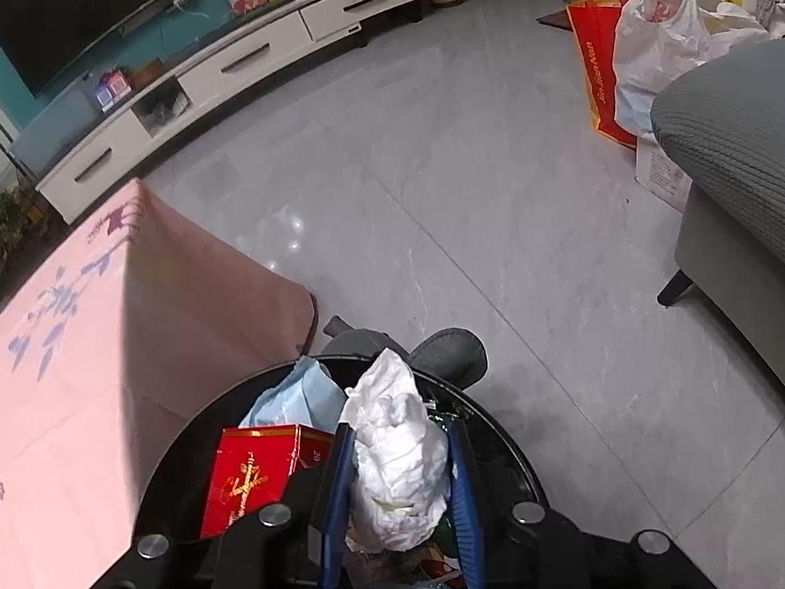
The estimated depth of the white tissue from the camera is 9.9cm.
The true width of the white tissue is 2.5cm.
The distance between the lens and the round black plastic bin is 20.9cm.
